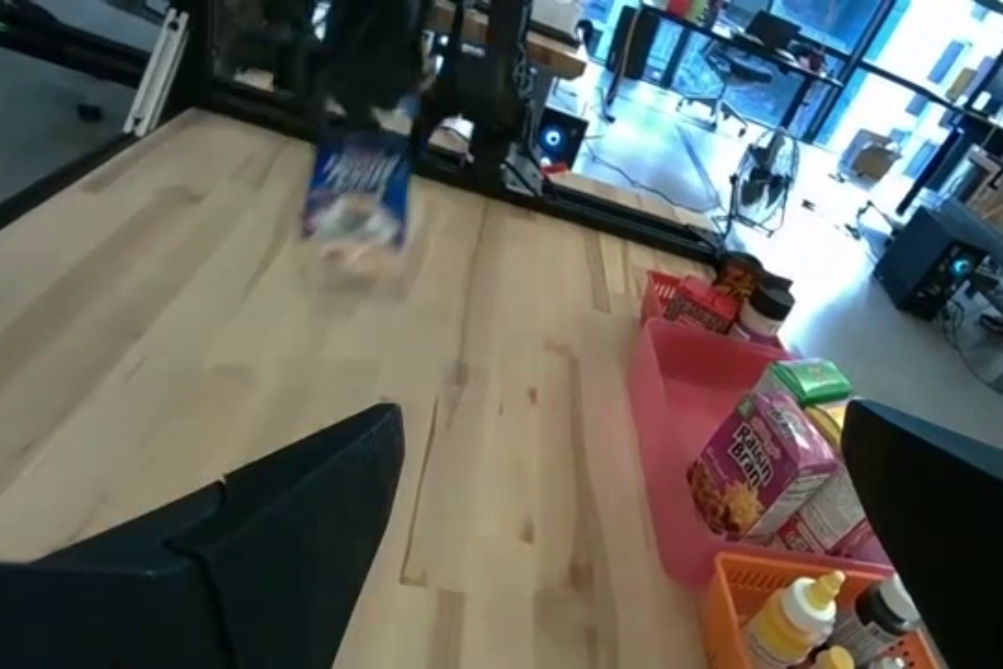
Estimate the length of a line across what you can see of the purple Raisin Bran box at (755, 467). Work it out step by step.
Real size ≈ 7.8 cm
Opposite edges: (717, 432), (798, 506)
Apparent size = √((798 - 717)² + (506 - 432)²) = 110 px
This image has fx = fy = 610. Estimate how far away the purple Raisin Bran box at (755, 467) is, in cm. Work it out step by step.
Distance from the camera = focal length · real size / apparent size = 610 · 7.8 / 110 = 43.3 cm
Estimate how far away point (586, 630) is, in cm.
39.3
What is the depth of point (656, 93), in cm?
458.2
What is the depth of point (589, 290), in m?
0.732
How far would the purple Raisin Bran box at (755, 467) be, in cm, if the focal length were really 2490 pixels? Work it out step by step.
Distance from the camera = focal length · real size / apparent size = 2490 · 7.8 / 110 = 176.6 cm
